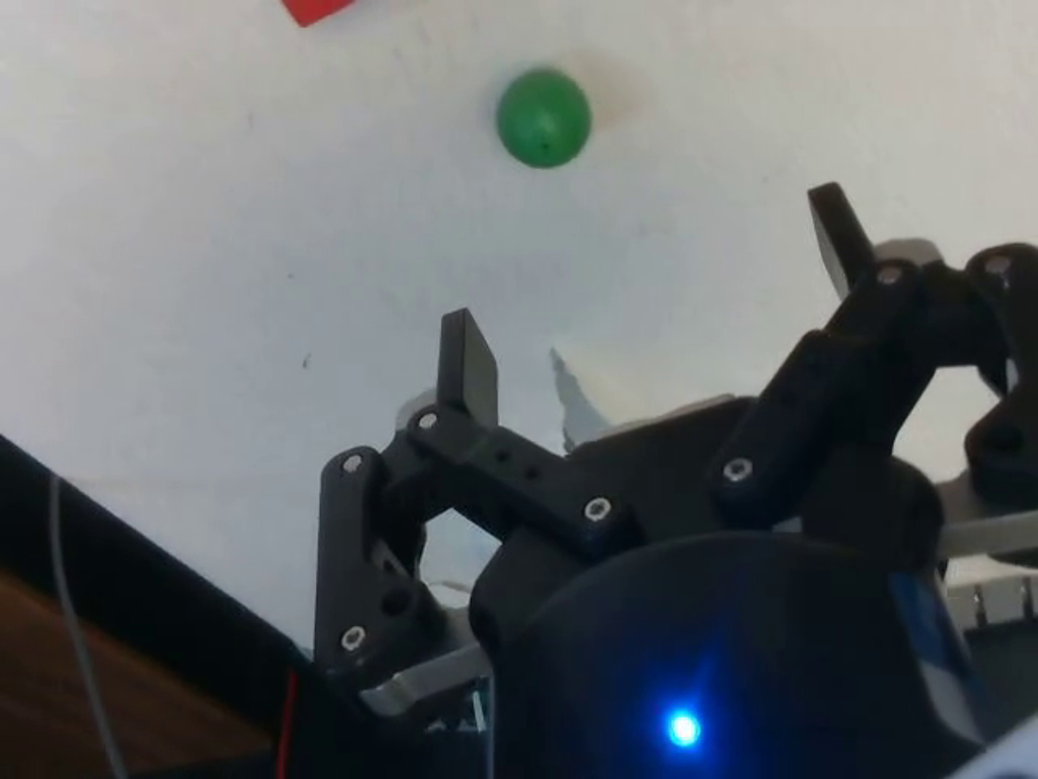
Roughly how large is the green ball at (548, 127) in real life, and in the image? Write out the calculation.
Actual size: about 4.3 cm
Edges: (522, 75), (565, 162)
Apparent size = sqrt((565 - 522)^2 + (162 - 75)^2) = 97 px
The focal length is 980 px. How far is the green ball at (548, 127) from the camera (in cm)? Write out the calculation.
Distance = focal length * actual size / apparent size = 980 * 4.3 / 97 = 43.4 cm
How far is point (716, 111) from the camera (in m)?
0.484
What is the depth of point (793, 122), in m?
0.489
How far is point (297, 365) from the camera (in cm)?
62.0
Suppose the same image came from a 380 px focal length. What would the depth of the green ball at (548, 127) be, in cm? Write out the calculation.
Distance = focal length * actual size / apparent size = 380 * 4.3 / 97 = 16.8 cm
